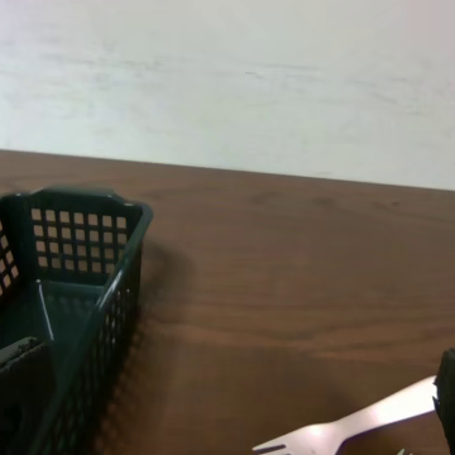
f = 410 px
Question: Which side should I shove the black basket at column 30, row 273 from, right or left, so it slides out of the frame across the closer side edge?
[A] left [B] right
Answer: B

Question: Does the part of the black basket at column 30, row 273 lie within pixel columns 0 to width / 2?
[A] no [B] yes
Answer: B

